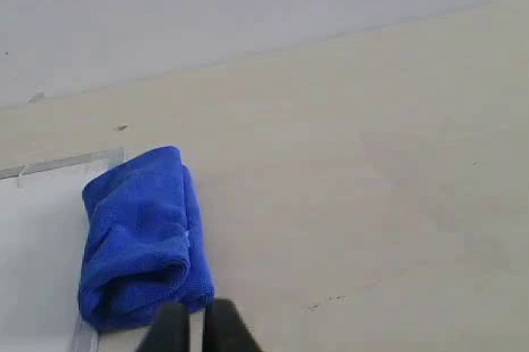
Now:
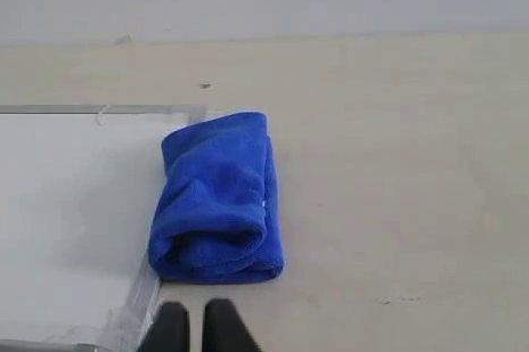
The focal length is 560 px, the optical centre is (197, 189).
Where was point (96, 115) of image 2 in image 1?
[16, 178]
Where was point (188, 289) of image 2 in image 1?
[126, 336]
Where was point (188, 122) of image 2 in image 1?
[107, 167]
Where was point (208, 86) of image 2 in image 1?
[124, 127]
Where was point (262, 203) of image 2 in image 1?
[185, 233]
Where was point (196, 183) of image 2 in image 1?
[117, 228]
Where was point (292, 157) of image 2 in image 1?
[212, 183]
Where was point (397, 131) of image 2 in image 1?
[306, 138]
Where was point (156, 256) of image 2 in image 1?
[89, 310]
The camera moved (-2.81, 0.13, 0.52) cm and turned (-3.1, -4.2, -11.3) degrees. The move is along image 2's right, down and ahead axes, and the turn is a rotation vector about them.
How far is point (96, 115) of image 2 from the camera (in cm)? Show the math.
Match in image 1: (16, 178)
Lens distortion: small
With the camera's turn undone = (16, 178) rotated by (3.1, 4.2, 11.3) degrees = (68, 118)
Disparity in x = 68 - 96 = -28 px
Pixels from centre = 68 - 197 = -129 px
Depth = (focal length * move right - pixels from centre * move ahead) / disparity = (560 * (-2.81) - (-129) * 0.52) / (-28) = (-1573.6 - (-67.08)) / (-28) = -1506.52 / (-28) = 53.8 cm
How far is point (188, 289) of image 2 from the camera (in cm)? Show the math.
Match in image 1: (126, 336)
Lens distortion: small
With the camera's turn undone = (126, 336) rotated by (3.1, 4.2, 11.3) degrees = (144, 291)
Disparity in x = 144 - 188 = -44 px
Pixels from centre = 144 - 197 = -53 px
Depth = (focal length * move right - pixels from centre * move ahead) / disparity = (560 * (-2.81) - (-53) * 0.52) / (-44) = (-1573.6 - (-27.56)) / (-44) = -1546.04 / (-44) = 35.1 cm
